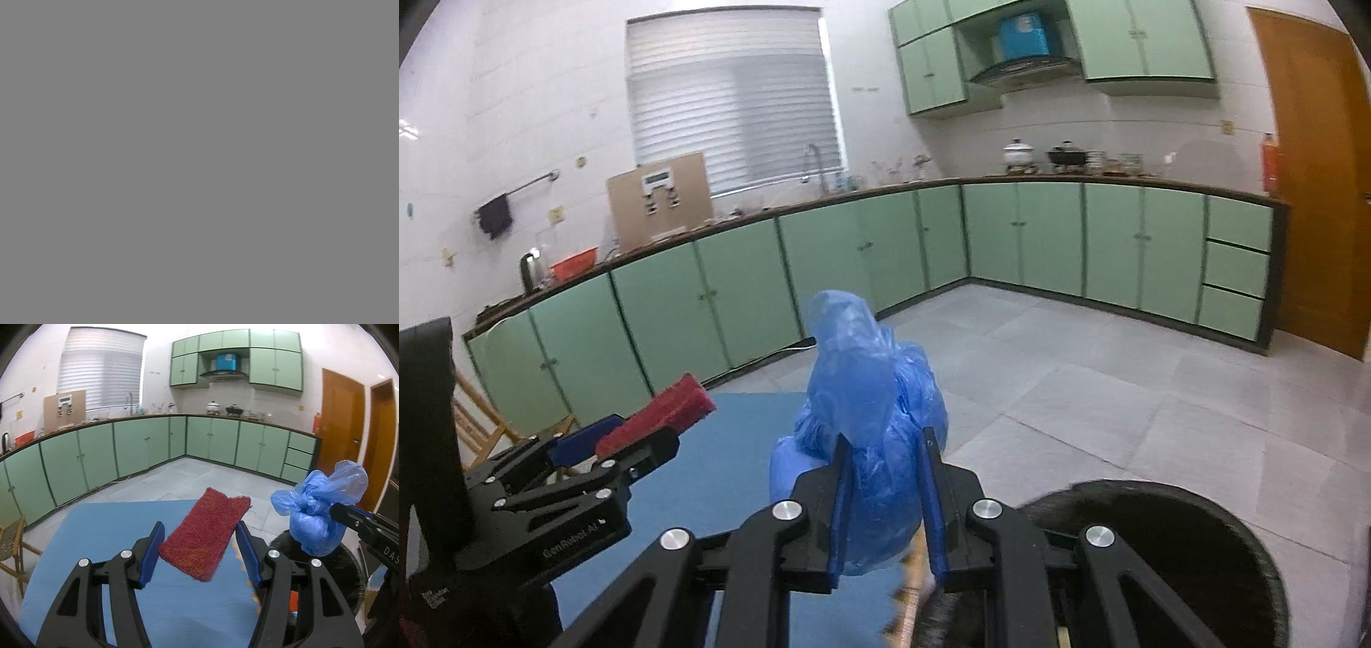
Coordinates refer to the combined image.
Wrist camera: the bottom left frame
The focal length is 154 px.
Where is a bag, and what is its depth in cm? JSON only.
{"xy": [319, 508], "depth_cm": 13.4}
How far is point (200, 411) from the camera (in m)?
2.899
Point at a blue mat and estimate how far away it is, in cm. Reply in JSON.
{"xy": [99, 535], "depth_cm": 34.7}
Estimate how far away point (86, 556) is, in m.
0.276
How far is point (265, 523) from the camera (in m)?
1.239
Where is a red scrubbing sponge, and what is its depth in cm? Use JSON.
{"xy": [206, 535], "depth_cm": 10.4}
